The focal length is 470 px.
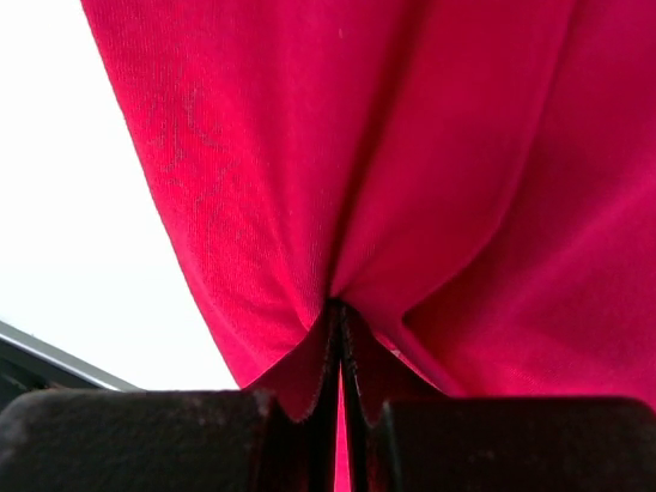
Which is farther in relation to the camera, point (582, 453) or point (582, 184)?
point (582, 184)

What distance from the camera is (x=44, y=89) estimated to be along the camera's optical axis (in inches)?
4.82

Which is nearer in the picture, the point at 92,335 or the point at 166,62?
the point at 166,62

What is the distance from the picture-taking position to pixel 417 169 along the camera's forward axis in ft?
0.350

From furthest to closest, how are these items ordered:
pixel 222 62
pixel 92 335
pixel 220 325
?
pixel 92 335
pixel 220 325
pixel 222 62

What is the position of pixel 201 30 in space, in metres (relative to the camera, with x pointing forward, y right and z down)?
(0.102, -0.027, -0.047)

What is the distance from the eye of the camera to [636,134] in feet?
0.291

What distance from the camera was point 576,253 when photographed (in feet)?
0.349

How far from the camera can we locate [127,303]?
0.213 metres

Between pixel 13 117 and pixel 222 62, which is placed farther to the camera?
pixel 13 117

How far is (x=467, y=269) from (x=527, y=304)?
0.018 m

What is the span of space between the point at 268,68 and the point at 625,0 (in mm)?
69

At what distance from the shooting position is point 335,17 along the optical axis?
91 mm

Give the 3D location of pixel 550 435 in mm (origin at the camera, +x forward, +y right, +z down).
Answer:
(32, 15, 13)

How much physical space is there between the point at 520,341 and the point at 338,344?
0.176ft

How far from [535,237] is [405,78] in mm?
48

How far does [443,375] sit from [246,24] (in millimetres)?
112

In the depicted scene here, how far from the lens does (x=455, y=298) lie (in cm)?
12.7

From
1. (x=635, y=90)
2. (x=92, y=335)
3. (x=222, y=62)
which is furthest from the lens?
(x=92, y=335)

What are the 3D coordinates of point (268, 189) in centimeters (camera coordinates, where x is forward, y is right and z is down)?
(12.4, -1.5, -1.5)

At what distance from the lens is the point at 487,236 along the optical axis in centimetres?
11.2

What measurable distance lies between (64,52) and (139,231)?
6.4 cm

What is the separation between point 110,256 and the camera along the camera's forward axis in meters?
0.184
